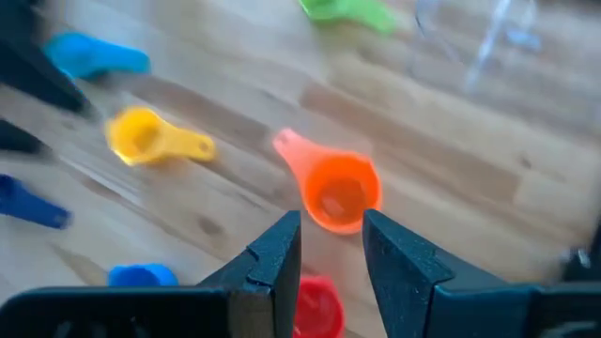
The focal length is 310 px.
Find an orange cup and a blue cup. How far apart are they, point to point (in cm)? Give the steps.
Orange cup: at (334, 173), depth ≈ 36.9 cm
Blue cup: at (141, 275), depth ≈ 36.2 cm
Gap across the image ≈ 26.2 cm
Depth gap = 36.9 - 36.2 = 0.7 cm
Distance = sqrt(gap across the image^2 + depth gap^2) = sqrt(26.2^2 + 0.7^2) = 26.2 cm
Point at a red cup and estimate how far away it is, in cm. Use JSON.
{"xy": [320, 310], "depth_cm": 33.0}
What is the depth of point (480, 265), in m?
0.35
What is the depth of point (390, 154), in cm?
38.4
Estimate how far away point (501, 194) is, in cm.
35.8
